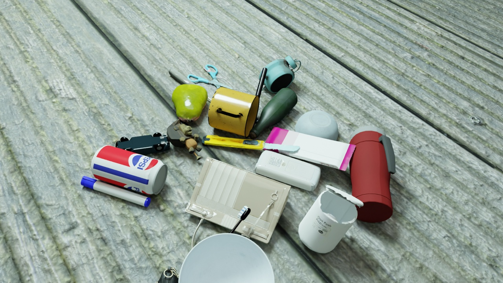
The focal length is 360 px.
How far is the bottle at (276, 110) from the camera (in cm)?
86.7
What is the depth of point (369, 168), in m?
0.703
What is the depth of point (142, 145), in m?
0.762
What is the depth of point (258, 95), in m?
0.879
